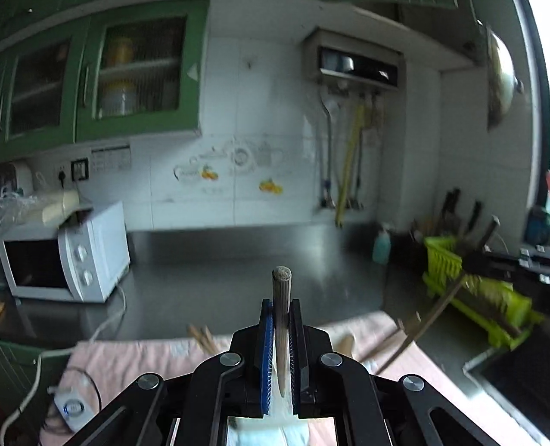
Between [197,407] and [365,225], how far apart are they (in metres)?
1.22

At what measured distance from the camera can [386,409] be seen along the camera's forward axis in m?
0.06

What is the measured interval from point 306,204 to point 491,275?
993mm

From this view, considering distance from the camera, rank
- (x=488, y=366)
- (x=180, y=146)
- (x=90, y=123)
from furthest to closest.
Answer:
(x=180, y=146) > (x=90, y=123) > (x=488, y=366)

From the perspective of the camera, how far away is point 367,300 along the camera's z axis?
749mm

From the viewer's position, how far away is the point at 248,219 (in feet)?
3.53

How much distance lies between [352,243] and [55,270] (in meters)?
1.19

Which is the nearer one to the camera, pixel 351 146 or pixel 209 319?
pixel 209 319

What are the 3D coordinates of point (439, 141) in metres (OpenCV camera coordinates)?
(0.742, -0.386, 1.005)

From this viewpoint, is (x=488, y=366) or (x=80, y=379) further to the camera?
(x=488, y=366)

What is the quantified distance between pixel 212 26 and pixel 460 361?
1.25 m

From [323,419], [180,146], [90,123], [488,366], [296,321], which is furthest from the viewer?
[180,146]

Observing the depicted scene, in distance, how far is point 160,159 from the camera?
36.46 inches

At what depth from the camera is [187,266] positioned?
3.143 feet

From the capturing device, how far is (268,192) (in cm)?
106.6

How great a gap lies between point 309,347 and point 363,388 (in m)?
0.03

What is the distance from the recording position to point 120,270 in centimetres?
80.9

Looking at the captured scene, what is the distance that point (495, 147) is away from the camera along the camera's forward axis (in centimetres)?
72.7

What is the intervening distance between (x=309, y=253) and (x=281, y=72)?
76.6 centimetres

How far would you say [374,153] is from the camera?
110.9cm

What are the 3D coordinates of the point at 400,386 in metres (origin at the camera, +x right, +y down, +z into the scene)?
(0.037, 0.048, 0.060)

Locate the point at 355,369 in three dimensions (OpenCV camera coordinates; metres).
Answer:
(0.025, 0.045, 0.071)
